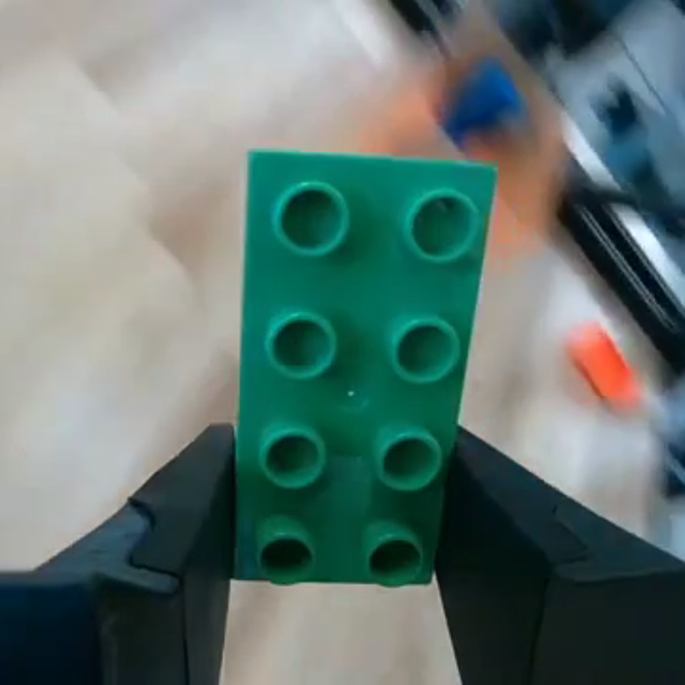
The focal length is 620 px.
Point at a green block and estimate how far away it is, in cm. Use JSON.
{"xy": [366, 225], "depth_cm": 7.5}
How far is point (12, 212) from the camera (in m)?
0.271
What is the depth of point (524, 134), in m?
0.519
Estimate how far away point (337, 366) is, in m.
0.080
